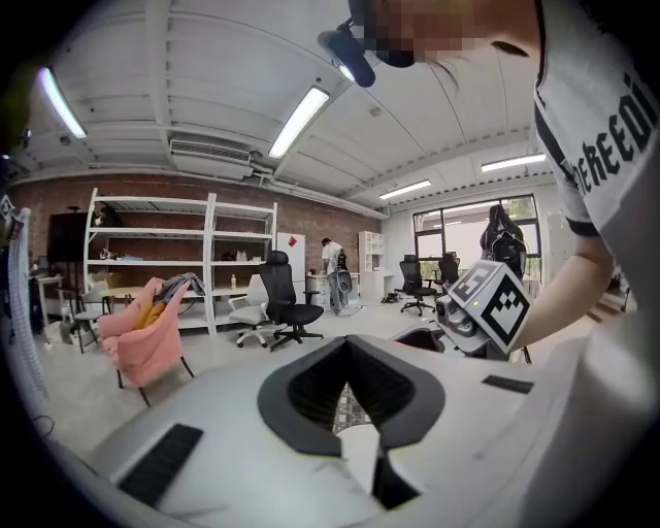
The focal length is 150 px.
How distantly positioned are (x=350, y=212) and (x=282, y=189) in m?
1.772

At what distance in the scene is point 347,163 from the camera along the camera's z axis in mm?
2301

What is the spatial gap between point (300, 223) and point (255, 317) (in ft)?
6.339

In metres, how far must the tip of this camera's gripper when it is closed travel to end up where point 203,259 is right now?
2.053

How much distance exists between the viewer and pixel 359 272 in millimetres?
3742

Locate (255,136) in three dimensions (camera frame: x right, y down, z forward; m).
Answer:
(-1.020, -1.563, 1.517)

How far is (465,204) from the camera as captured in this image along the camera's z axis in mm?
2879

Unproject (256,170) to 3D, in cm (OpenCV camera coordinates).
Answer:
(-123.0, -138.4, 204.3)

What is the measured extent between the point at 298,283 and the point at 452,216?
12.679ft

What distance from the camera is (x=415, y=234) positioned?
3.894m

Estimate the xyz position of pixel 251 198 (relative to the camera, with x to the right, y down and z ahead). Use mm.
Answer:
(-1408, -1027, 2286)

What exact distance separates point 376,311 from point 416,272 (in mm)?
1006

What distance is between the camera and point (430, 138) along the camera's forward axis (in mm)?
1560

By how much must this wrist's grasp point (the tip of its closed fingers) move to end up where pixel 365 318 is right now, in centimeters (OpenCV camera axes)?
(45.2, 85.3, 221.1)

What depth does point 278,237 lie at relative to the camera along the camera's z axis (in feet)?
7.000

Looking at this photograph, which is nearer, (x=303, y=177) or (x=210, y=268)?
(x=210, y=268)

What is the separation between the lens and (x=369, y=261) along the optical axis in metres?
3.746

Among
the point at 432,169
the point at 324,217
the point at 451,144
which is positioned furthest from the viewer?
the point at 324,217

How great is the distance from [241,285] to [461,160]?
404.4 cm

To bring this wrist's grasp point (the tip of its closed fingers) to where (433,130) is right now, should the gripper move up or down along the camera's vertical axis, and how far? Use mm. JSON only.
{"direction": "up", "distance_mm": 1679}

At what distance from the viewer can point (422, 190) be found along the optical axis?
10.216 feet

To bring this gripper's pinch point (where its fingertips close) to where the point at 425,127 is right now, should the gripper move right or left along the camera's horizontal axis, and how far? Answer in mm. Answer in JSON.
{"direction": "right", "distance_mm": 1078}

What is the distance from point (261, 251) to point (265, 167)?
1.374m

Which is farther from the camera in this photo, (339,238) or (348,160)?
(339,238)

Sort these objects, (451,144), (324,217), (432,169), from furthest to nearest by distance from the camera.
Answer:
1. (324,217)
2. (432,169)
3. (451,144)

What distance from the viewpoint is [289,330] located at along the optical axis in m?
1.752

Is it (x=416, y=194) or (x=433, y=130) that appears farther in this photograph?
(x=416, y=194)
